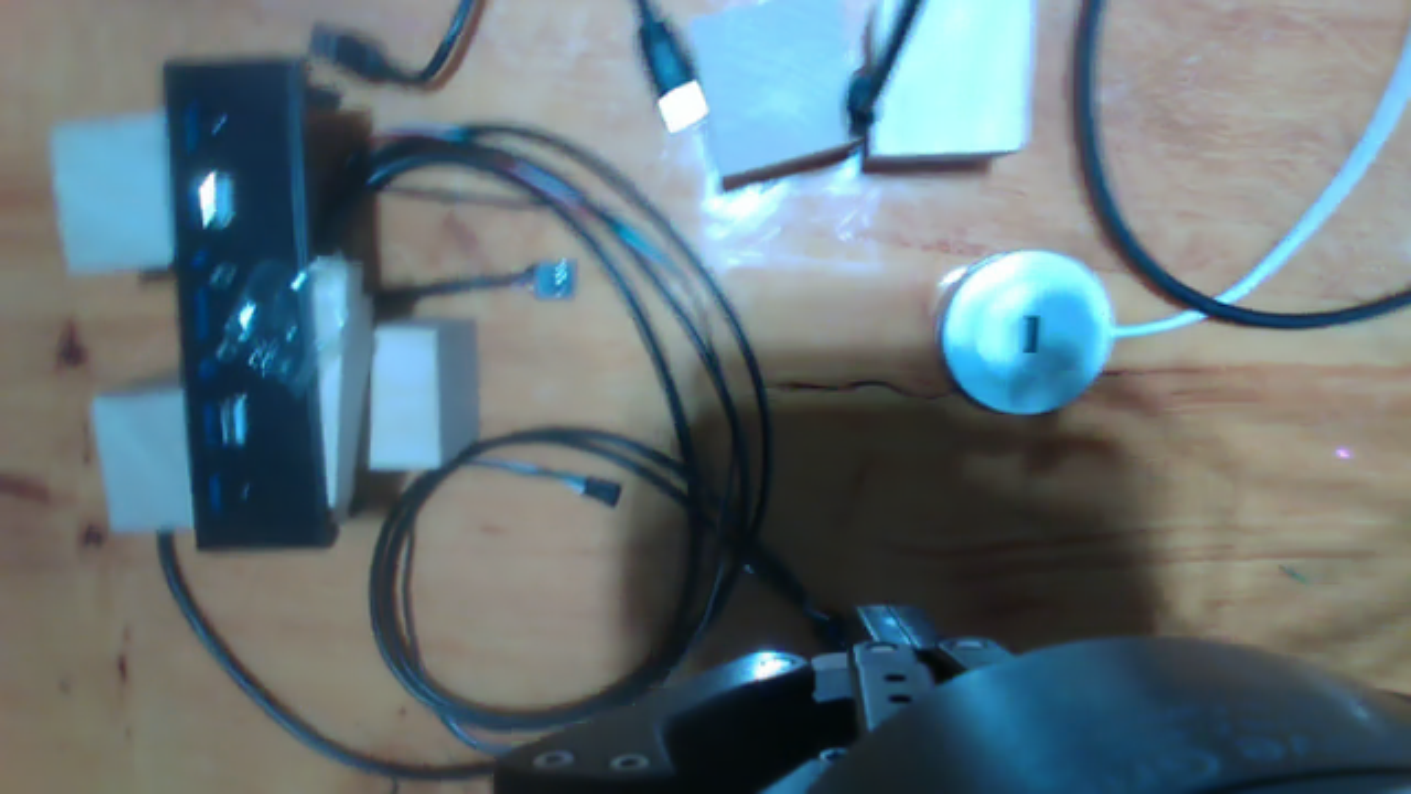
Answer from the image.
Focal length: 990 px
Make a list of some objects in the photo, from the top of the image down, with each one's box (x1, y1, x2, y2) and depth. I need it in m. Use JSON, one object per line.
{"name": "white block", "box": [864, 0, 1036, 168], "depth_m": 0.320}
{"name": "white block", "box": [690, 0, 855, 187], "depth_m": 0.320}
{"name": "black cable", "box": [309, 0, 476, 88], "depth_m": 0.363}
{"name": "black cable", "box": [847, 0, 924, 137], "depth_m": 0.318}
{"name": "black USB connector", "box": [637, 0, 710, 135], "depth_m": 0.371}
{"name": "black USB connector", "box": [309, 24, 399, 84], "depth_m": 0.363}
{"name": "black USB hub panel", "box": [165, 60, 368, 549], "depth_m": 0.301}
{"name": "white block", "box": [51, 112, 174, 273], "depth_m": 0.332}
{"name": "black cable", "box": [161, 126, 842, 779], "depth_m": 0.394}
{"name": "white round USB dock", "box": [937, 251, 1113, 415], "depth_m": 0.361}
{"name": "white block", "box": [313, 260, 373, 521], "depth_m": 0.312}
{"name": "black cable", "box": [375, 267, 536, 309], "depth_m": 0.387}
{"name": "white block", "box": [370, 320, 478, 472], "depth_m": 0.343}
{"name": "white block", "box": [93, 379, 194, 532], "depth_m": 0.340}

